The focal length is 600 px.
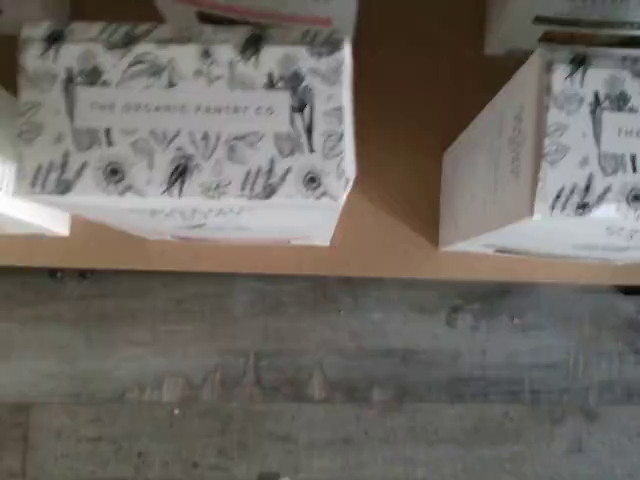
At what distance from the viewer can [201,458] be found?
1.481ft

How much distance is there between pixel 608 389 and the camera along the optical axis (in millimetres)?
468

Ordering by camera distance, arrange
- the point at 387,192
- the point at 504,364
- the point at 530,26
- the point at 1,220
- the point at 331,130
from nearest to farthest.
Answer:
the point at 331,130
the point at 1,220
the point at 530,26
the point at 387,192
the point at 504,364

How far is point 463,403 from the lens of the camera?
0.462 m

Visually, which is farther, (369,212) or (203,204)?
(369,212)

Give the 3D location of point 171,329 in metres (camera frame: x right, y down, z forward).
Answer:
(-0.120, 0.060, 0.461)

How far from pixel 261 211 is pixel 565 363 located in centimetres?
32.5

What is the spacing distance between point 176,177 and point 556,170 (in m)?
0.137

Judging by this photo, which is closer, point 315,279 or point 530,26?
point 530,26

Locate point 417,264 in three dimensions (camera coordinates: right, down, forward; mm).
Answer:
(59, 9, 401)

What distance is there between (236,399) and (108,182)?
0.276 m

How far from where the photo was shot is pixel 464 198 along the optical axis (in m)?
0.335

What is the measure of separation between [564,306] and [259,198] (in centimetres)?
33.6

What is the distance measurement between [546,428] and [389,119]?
0.860 ft

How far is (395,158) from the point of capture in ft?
1.333

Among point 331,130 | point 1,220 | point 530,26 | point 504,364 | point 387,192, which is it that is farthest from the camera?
point 504,364

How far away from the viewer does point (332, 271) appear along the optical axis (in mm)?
400

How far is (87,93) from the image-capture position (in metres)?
0.218

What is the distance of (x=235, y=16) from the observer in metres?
0.353

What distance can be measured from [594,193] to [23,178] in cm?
20.5

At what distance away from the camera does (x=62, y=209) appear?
0.247m

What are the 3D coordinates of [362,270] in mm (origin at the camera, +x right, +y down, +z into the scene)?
(22, 13, 400)

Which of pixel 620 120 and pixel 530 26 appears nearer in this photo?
pixel 620 120
